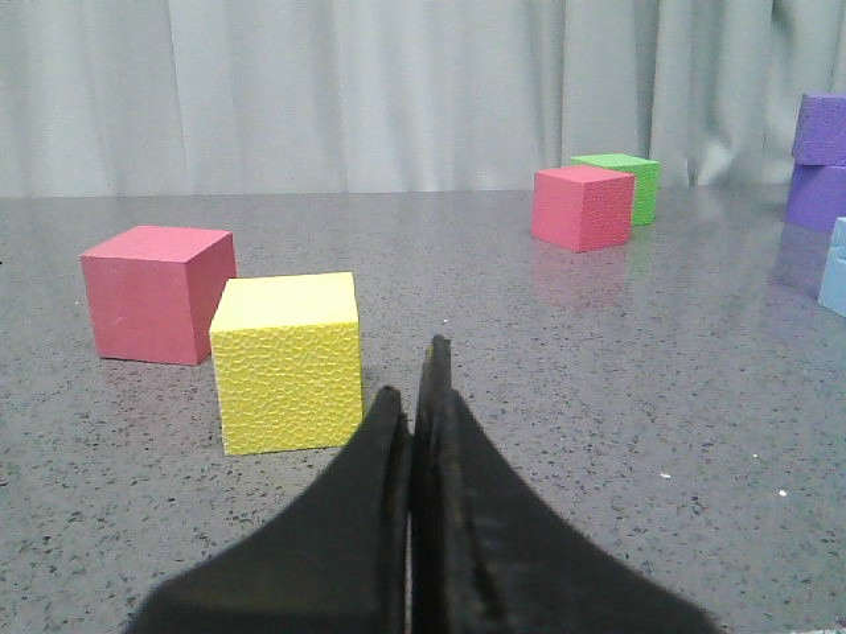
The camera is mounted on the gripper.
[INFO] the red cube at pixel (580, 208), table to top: 60 mm.
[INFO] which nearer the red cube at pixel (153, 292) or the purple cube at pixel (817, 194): The red cube.
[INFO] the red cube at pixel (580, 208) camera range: 535 mm.
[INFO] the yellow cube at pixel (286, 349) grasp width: 59 mm.
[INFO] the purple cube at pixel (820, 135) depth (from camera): 582 mm.
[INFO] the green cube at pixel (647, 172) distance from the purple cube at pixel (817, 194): 154 mm.
